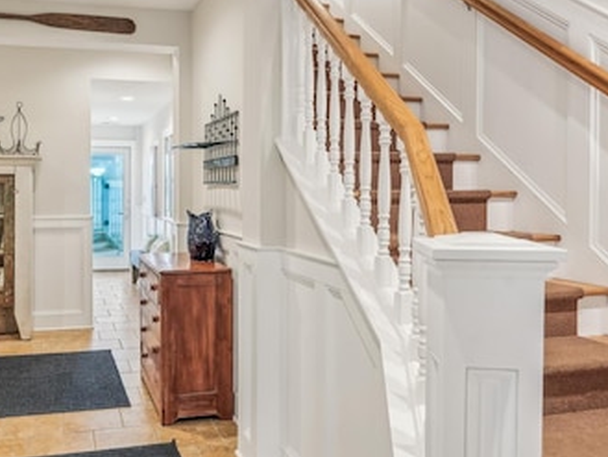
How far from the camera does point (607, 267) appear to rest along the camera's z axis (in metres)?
2.37

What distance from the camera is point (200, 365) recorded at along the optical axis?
3.11 meters

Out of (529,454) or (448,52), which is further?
(448,52)

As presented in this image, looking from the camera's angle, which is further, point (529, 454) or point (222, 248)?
point (222, 248)

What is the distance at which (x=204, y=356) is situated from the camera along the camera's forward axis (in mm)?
3108

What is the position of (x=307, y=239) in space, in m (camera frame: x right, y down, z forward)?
(0.00, 0.04, 2.34)

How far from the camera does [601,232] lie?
2.38 meters

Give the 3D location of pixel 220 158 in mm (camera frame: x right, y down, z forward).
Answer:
(-484, -403, 3222)

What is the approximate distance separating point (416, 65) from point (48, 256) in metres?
3.40

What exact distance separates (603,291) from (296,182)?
119 cm

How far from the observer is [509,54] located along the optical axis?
272 centimetres

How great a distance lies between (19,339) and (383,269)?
380cm

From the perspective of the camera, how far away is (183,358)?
10.0 feet

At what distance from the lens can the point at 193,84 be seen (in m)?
4.15

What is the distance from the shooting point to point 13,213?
14.4 feet

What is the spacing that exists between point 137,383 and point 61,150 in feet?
7.46

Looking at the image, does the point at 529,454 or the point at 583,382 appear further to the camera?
the point at 583,382

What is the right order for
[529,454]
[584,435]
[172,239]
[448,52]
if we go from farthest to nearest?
[172,239]
[448,52]
[584,435]
[529,454]

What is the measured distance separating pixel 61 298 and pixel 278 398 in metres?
2.96

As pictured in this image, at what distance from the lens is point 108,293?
6942 mm

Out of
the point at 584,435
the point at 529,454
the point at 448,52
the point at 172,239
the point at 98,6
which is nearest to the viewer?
the point at 529,454

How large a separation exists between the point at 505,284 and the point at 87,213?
178 inches

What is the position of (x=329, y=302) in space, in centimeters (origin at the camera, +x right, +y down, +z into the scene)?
(8, 27, 215)
